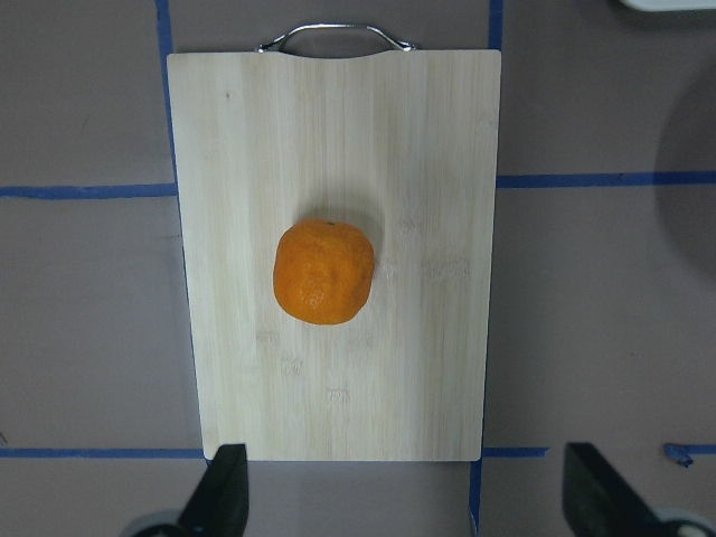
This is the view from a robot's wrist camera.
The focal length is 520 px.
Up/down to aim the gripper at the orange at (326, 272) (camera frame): up
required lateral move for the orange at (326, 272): left
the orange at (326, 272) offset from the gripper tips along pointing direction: 0.188 meters
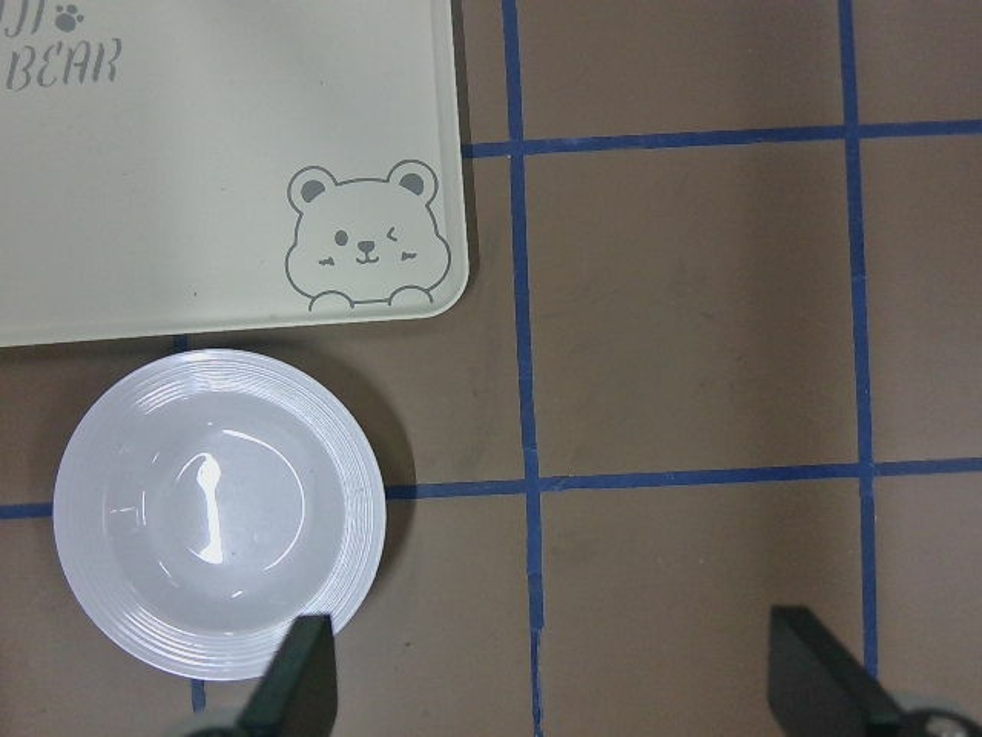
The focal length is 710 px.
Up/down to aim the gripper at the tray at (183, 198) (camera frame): up
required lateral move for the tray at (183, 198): left
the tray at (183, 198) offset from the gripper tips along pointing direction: 0.352 meters
